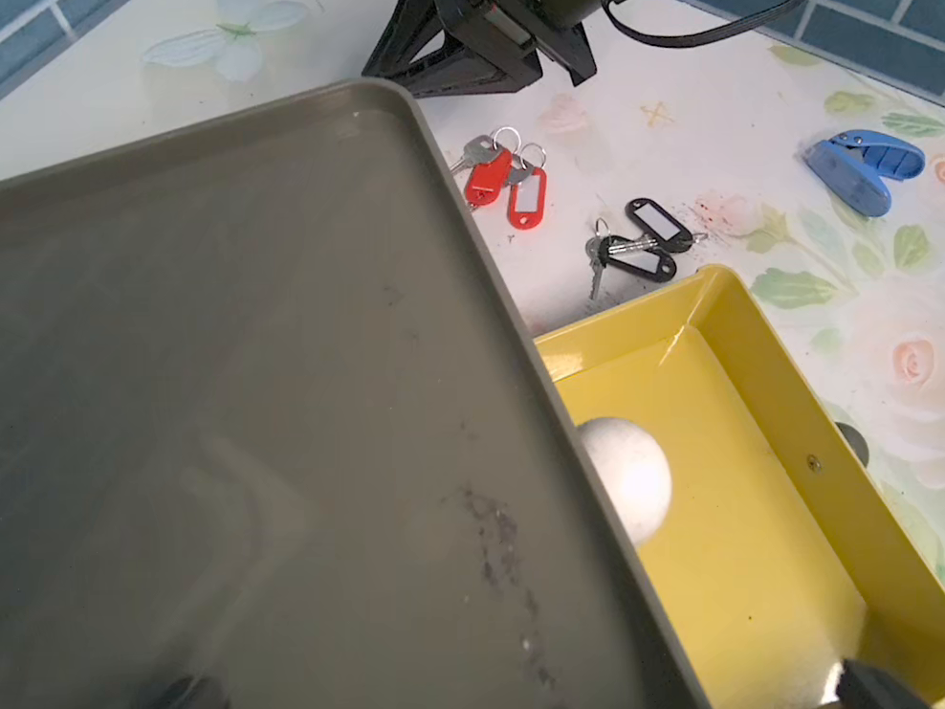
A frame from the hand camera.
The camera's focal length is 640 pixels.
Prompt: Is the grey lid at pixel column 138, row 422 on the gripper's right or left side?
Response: left

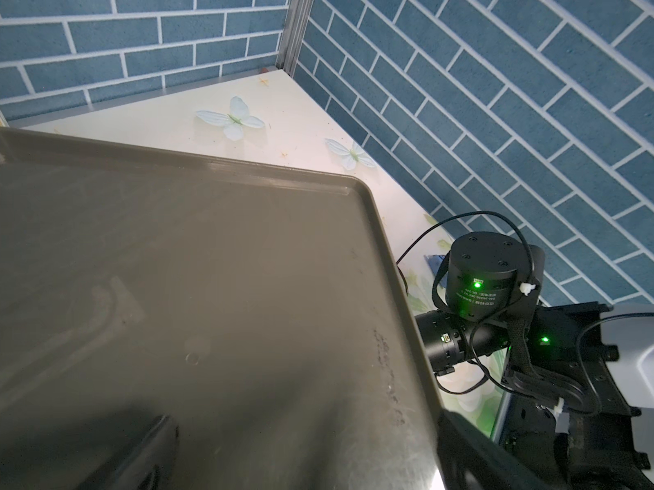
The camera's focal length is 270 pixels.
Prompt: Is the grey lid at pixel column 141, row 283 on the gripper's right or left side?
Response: left

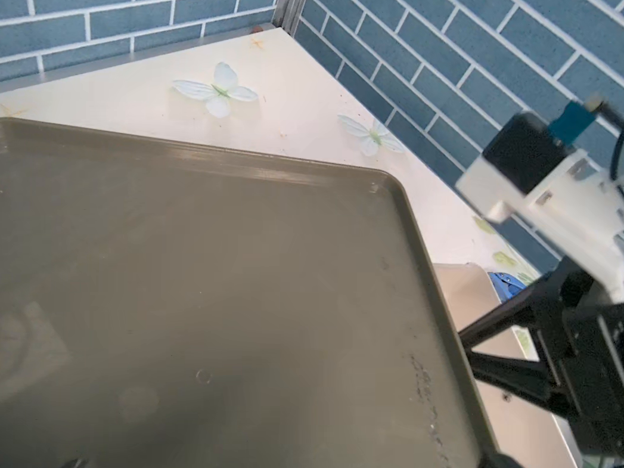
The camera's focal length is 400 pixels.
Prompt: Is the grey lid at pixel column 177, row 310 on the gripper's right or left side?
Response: left

